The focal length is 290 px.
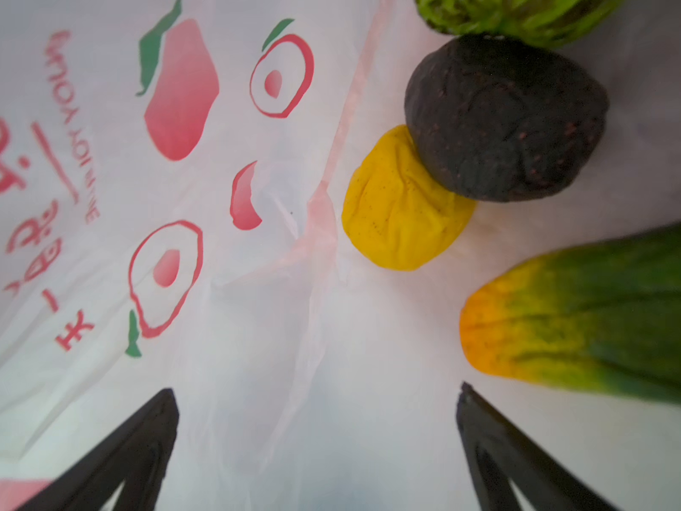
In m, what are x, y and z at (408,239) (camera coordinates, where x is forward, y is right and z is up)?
(0.158, 0.036, 0.008)

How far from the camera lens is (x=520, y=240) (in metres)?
0.156

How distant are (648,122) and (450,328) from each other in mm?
147

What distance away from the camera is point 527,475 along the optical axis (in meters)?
0.071

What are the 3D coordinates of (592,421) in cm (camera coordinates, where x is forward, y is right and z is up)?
(15.1, 11.8, -7.3)

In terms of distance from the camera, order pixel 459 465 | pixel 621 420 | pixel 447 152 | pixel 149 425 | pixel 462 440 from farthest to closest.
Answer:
pixel 459 465 → pixel 621 420 → pixel 447 152 → pixel 462 440 → pixel 149 425

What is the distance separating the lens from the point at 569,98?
0.099 metres

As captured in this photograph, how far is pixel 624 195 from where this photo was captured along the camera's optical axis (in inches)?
4.58

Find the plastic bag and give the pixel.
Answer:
(226, 310)

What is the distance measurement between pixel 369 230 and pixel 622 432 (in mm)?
140

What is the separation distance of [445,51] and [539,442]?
0.202 m

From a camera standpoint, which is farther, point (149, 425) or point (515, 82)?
point (515, 82)

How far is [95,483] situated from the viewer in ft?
0.193

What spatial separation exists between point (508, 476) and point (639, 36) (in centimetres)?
13.5

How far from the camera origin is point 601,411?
0.146m

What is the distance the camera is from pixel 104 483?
6.1 cm

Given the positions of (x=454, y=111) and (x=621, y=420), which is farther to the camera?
(x=621, y=420)

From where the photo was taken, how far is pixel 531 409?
179 millimetres
